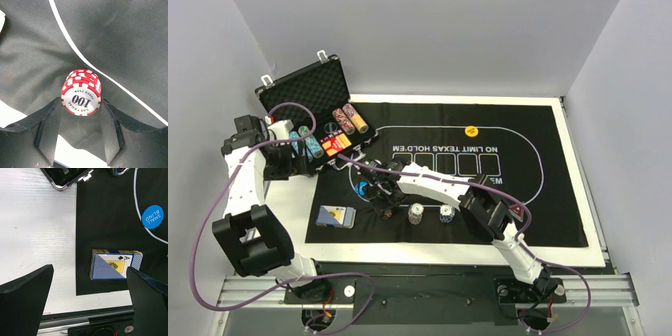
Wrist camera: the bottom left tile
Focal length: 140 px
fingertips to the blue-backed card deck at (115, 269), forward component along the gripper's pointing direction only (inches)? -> That'd be 3.4 in.
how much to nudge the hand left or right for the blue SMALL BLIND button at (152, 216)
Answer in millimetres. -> 128 mm right to line up with the blue SMALL BLIND button at (152, 216).
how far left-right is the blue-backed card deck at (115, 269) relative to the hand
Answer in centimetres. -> Estimate: 5.3 cm right.
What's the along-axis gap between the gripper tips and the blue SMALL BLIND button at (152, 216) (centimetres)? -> 16.6 cm from the fingertips.
